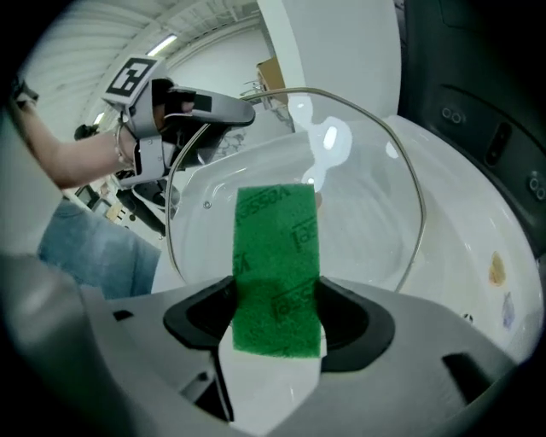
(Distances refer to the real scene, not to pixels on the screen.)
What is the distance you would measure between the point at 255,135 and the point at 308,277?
566mm

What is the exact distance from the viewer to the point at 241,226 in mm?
103

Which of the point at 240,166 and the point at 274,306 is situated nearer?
the point at 274,306

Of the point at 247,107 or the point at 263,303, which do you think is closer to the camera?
the point at 263,303

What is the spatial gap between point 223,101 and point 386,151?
246 mm

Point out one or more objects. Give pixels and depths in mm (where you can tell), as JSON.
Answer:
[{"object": "sponge", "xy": [277, 257], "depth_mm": 99}, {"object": "lid", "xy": [367, 206]}]

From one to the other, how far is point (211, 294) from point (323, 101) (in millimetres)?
328

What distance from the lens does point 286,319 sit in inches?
3.54

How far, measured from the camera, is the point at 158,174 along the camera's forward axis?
4.51 inches

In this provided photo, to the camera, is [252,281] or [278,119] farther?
[278,119]

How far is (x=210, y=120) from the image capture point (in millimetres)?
122

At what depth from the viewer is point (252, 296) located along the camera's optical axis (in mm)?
95

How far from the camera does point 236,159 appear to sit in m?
0.230

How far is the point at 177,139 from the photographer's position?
137 mm

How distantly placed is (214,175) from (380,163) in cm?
29.0

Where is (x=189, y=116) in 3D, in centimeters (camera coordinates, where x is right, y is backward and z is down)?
(-9.1, -10.4, -10.7)

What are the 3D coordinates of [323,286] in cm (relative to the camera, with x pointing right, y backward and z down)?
(3.8, -8.6, 5.4)

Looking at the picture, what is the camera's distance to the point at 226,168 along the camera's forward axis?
0.229 m
